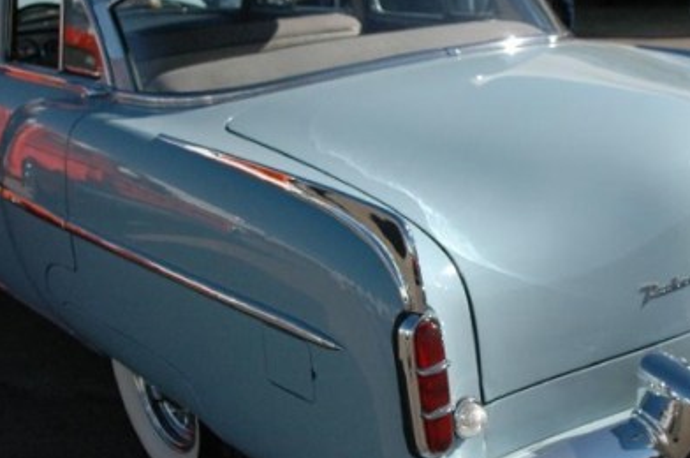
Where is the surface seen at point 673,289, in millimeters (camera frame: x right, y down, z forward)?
(770, 142, 2626)

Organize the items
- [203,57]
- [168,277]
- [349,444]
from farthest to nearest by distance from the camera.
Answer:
[203,57]
[168,277]
[349,444]

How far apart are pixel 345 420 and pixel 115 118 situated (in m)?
1.30

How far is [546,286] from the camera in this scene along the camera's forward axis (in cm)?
245

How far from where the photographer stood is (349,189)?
255 centimetres

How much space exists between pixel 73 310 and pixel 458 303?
1.58 metres

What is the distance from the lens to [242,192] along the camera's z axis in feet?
8.51

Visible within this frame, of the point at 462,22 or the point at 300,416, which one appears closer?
the point at 300,416

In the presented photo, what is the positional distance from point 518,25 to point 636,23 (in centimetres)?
1128

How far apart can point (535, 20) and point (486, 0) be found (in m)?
0.19

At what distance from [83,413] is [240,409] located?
160 cm

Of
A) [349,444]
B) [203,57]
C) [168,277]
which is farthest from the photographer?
[203,57]

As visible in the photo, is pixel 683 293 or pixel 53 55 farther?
pixel 53 55

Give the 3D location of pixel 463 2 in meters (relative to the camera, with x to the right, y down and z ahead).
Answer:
(0.41, -0.79, 3.97)

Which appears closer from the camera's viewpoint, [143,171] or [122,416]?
[143,171]

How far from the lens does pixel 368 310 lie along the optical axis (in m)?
2.25

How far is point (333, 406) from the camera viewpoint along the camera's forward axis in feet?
7.80

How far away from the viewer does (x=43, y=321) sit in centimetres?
509

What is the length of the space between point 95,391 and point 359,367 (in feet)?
7.24

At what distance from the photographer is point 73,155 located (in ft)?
10.8

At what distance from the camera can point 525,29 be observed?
3.90m

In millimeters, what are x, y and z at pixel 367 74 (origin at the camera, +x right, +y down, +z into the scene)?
(67, -461, 3435)

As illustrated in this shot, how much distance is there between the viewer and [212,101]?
3.27 meters
